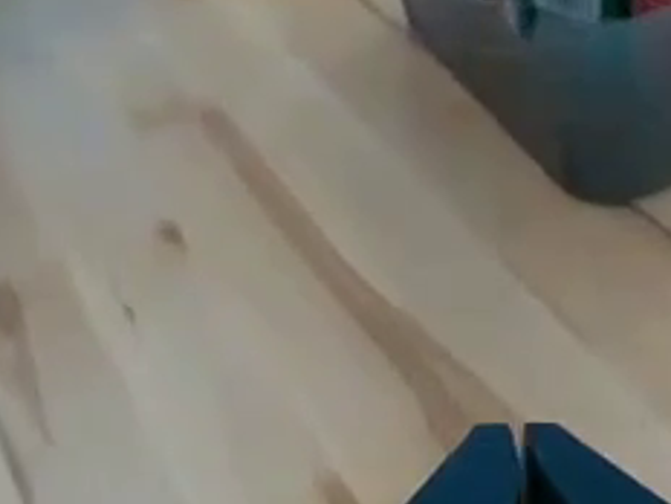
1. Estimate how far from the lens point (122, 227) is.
38.8 cm
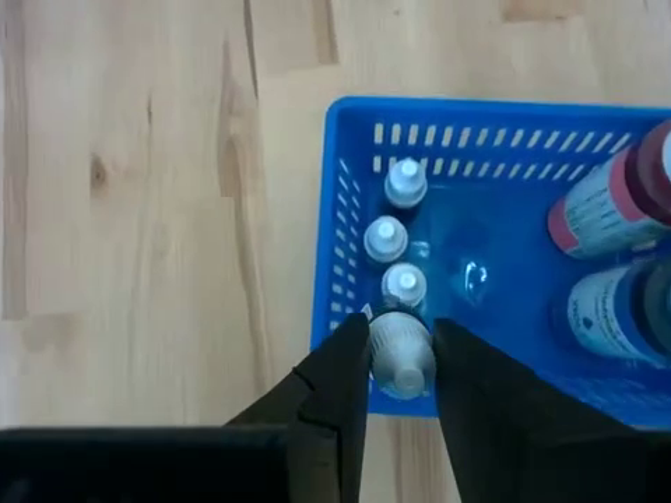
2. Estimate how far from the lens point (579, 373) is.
19.7 cm
